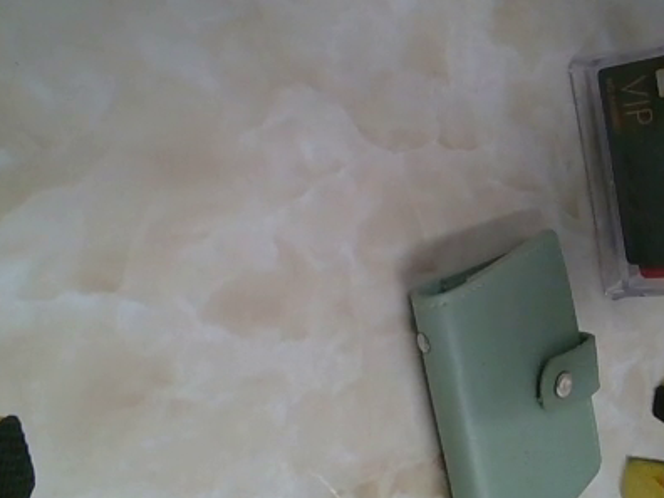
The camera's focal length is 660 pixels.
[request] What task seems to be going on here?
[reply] A gripper seems to be positioned over a surface with a few small items, perhaps to pick one up, though no item is being held in view.
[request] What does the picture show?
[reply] It shows a green snap-closed wallet or card holder and a clear case with a dark VIP card on a pale marbled surface, seen from above.
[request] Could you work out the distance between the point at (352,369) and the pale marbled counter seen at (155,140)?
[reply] around 93 mm
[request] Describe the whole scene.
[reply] A pale, cream and beige marbled surface fills most of the view. A muted green wallet-like holder with a snap strap lies at the lower right, and above it at the right edge is a clear plastic case holding a dark card marked VIP. Dark bits show at the lower left and right edges, with part of something yellow in the bottom right corner.
